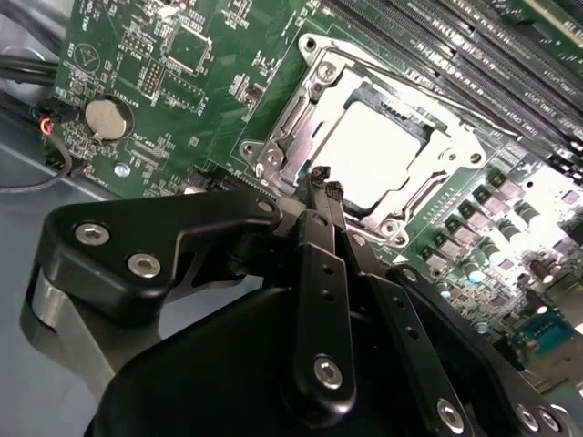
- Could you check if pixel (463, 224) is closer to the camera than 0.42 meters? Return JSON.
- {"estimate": true}
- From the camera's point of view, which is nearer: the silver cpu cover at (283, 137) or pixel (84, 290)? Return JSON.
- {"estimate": "pixel (84, 290)"}
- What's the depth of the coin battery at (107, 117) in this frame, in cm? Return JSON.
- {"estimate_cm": 17.1}
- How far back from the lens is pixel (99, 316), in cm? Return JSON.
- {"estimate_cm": 6.9}
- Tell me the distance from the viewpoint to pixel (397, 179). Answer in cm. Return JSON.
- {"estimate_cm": 17.3}
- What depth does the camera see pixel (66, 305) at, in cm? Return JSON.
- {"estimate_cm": 6.9}
